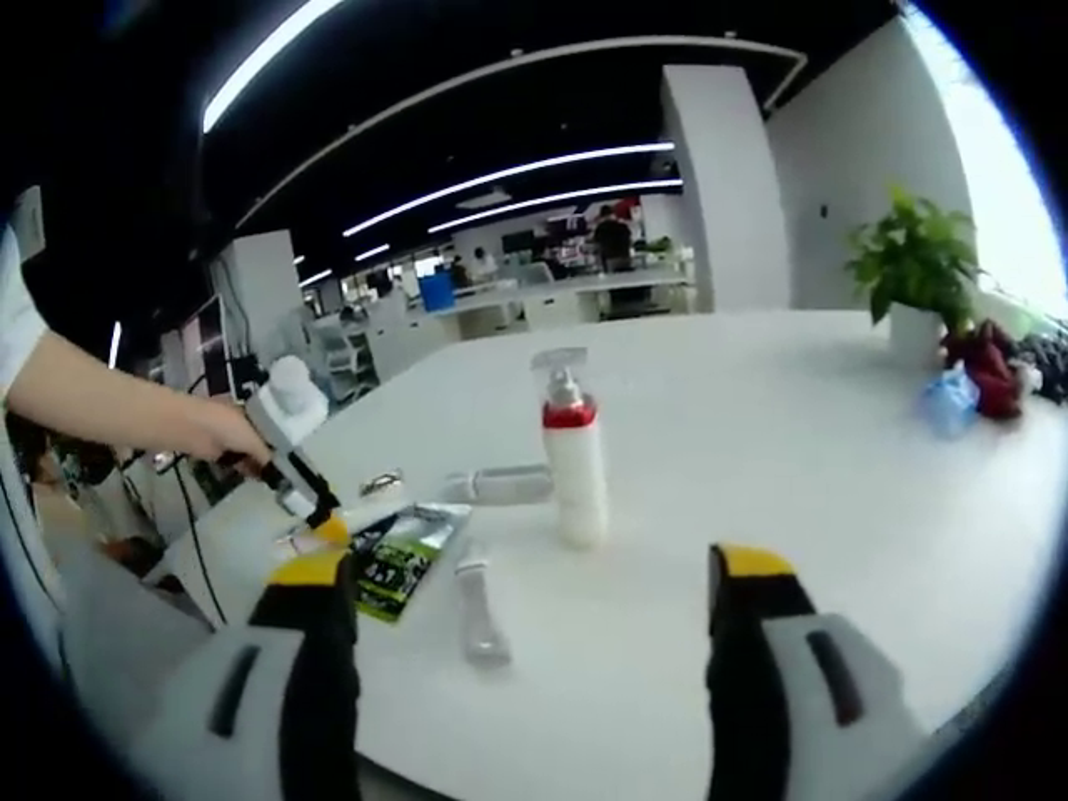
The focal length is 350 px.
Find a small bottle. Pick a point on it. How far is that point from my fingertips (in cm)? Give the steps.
Where the fingertips would meet: at (559, 541), depth: about 12.8 cm
Small bottle: at (569, 418), depth: about 24.2 cm
Ahead = object depth - fingertip depth = 24.2 - 12.8 = 11.4 cm
Right of the fingertips: about 1.6 cm
Down from the fingertips: about -4.2 cm
Straight-line distance = sqrt(ahead^2 + right^2 + down^2) = sqrt(11.4^2 + 1.6^2 + (-4.2)^2) = 12.3 cm
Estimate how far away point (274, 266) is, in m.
3.683
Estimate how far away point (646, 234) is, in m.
5.335
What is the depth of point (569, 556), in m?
0.278
